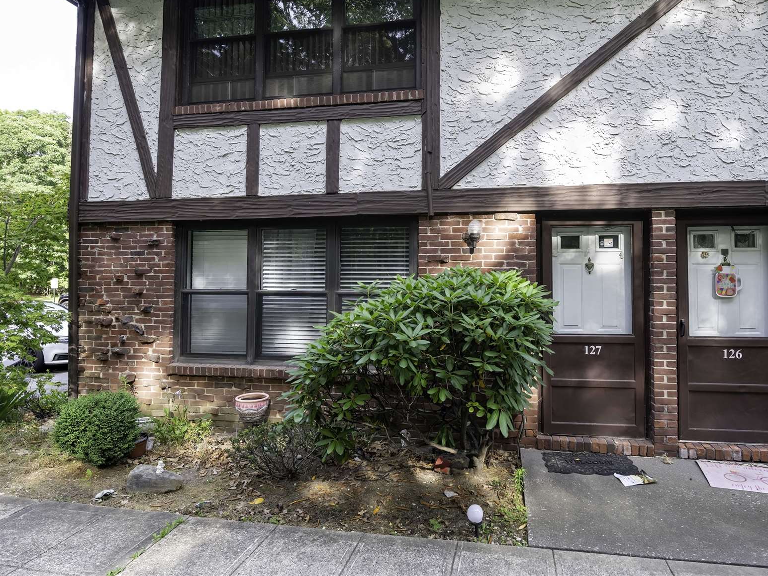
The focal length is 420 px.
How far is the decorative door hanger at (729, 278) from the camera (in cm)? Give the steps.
Edge pixels: (726, 261), (726, 298)
True size ≈ 35.1 cm
Size in the image = 298 - 261 = 37 px
Depth = focal length * true size / size in the image = 420 * 35.1 / 37 = 398.4 cm
